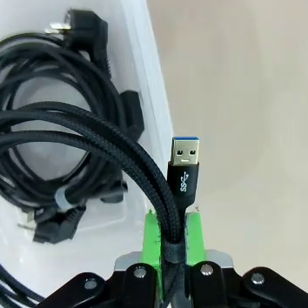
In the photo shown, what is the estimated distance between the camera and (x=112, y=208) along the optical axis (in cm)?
32.3

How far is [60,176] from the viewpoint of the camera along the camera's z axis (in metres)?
0.310

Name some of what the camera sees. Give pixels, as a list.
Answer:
- clear plastic bin (145, 69)
- coiled black cable (53, 138)

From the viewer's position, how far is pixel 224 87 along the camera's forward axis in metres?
0.317

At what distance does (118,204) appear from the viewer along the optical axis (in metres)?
0.323

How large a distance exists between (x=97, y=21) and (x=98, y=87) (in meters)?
0.061

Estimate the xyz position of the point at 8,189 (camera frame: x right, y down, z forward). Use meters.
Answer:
(-0.140, 0.034, 0.279)

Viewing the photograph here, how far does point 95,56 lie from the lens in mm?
263

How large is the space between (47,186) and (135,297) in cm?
20.8

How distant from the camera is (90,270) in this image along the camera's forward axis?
13.70 inches

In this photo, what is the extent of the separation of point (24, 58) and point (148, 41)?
0.120 m

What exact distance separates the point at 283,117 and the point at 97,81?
0.207m

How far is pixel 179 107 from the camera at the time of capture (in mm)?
317

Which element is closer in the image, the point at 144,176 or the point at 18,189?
the point at 144,176

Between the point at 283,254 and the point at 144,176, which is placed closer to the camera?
the point at 144,176

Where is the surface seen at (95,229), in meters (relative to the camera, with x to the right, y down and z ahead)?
(-0.063, 0.080, 0.328)

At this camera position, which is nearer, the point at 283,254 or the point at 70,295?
the point at 70,295

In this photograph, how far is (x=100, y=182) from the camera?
0.257 meters
